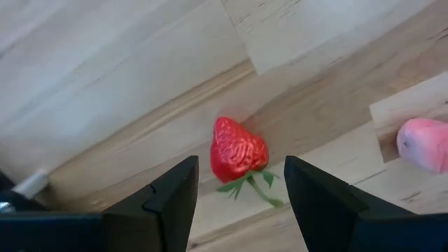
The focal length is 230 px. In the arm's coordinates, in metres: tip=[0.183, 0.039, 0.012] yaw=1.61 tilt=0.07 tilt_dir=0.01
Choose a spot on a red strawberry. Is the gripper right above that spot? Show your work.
Red strawberry: pixel (238, 151)
Going straight down, the gripper lands at: (246, 167)
Error right in the image ~ -0.005 m
Error up in the image ~ 0.009 m
Image right, in the arm's axes = (cos(yaw), sin(yaw)) = (cos(1.61), sin(1.61)) = (-0.039, 0.999)
Image up, in the arm's axes = (-sin(yaw), cos(yaw)) = (-0.999, -0.039)
Move = error right * image right + error up * image up = -0.005 * (-0.039, 0.999) + 0.009 * (-0.999, -0.039) = (-0.009, -0.005) m
Target = tip + move = (0.183, 0.039) + (-0.009, -0.005) = (0.174, 0.034) m
Length of the move = sqrt((-0.009)**2 + (-0.005)**2) = 0.010 m
Lined up (within 0.02 m)? 0.010 < 0.02, so yes
